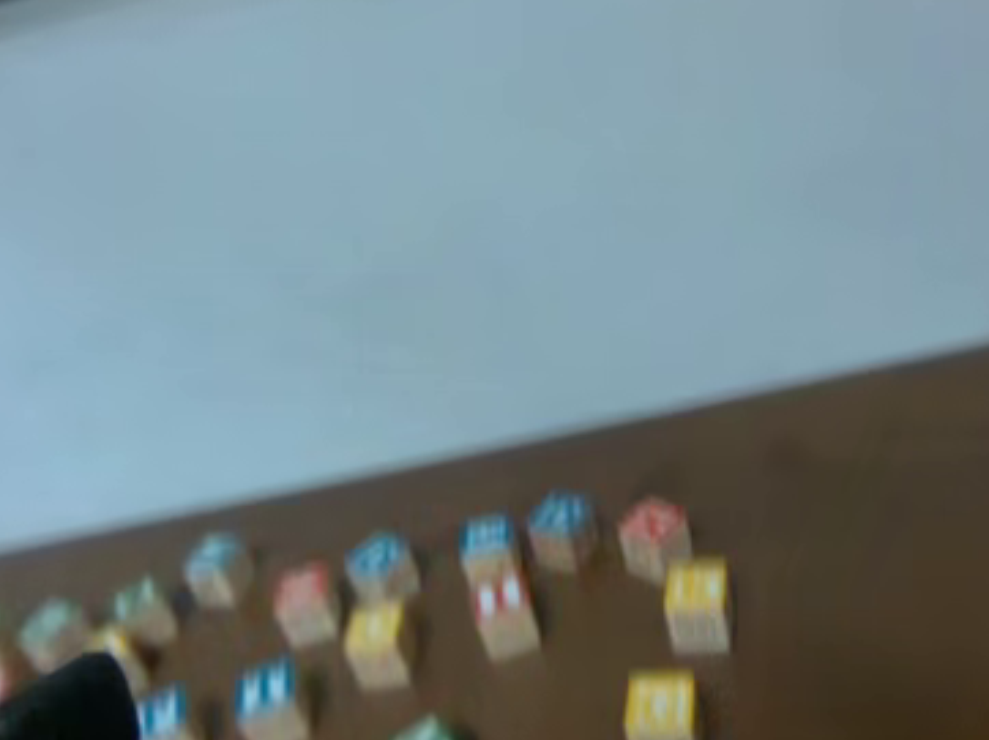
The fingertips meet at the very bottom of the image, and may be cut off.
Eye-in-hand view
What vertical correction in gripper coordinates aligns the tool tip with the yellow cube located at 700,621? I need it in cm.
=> 22.8 centimetres down
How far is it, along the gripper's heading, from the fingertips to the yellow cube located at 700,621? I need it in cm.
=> roughly 28.9 centimetres
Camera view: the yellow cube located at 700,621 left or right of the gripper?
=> right
